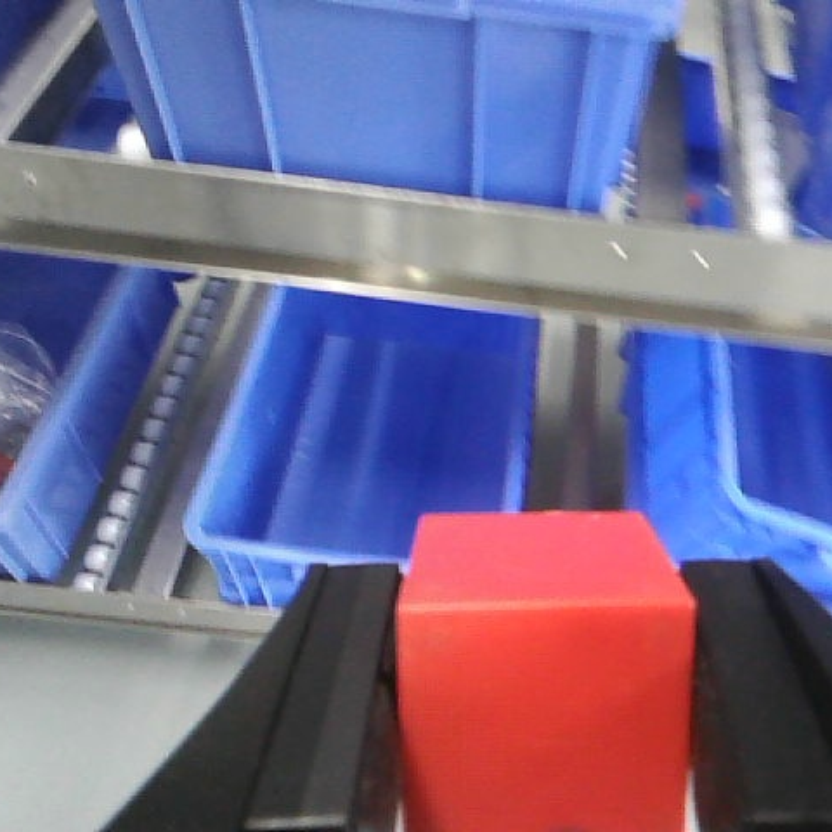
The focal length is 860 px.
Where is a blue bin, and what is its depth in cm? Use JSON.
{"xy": [380, 415], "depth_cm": 113.5}
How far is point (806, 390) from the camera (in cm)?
116.1
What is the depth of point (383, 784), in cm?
9.0
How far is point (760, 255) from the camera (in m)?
0.588
